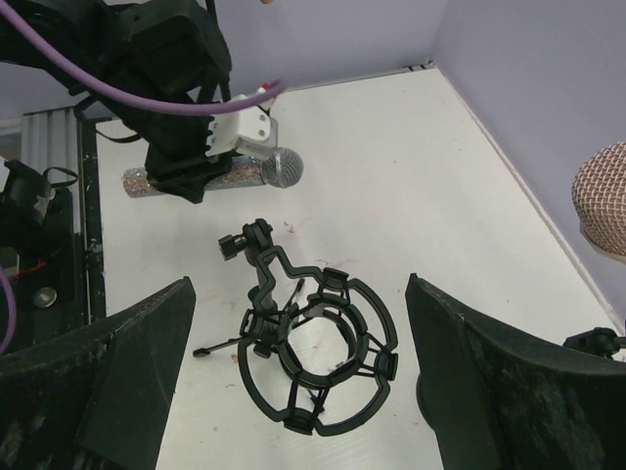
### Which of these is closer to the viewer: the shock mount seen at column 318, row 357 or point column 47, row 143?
the shock mount seen at column 318, row 357

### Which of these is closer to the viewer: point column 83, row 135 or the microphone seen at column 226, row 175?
the microphone seen at column 226, row 175

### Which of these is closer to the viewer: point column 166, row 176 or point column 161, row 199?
point column 166, row 176

